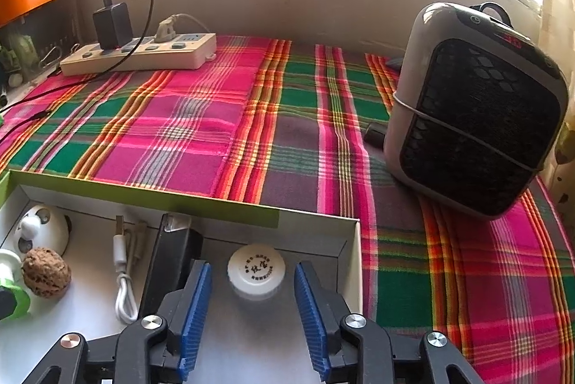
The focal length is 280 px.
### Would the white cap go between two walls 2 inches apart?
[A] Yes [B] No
[A] Yes

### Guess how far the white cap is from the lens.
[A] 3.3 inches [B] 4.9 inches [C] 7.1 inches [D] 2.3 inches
[B] 4.9 inches

